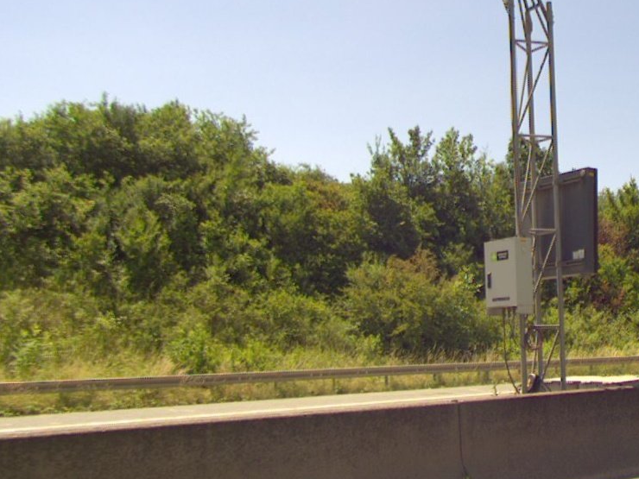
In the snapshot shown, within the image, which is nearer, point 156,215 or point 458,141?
point 156,215

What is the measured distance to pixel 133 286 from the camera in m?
31.8

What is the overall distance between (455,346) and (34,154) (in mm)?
17479

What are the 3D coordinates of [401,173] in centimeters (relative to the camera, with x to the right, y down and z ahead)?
(405, -304, 4179)

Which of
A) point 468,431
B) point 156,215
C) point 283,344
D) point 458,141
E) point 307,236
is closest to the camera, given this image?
point 468,431

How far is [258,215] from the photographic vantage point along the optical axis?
37357mm

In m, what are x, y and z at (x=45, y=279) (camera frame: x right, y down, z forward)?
(-8.91, 1.35, 30.89)

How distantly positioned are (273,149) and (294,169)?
1.73 meters

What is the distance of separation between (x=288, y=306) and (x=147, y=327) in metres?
5.17

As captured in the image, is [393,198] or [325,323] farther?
[393,198]

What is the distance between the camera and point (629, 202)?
4667 centimetres

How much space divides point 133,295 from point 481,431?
2547 centimetres

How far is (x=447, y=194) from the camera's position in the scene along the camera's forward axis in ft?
140

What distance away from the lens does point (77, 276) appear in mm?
31233

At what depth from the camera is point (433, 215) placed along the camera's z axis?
4074 cm

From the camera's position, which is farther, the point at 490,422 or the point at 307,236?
the point at 307,236

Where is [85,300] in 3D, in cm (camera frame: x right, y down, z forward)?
(-754, 202, 3028)

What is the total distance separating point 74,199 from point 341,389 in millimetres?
13479

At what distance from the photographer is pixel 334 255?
120 ft

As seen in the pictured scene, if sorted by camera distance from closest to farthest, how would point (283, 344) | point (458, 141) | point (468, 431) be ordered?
point (468, 431), point (283, 344), point (458, 141)

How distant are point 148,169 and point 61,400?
53.0ft

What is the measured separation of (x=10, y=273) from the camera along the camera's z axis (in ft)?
102

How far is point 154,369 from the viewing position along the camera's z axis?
24569 mm
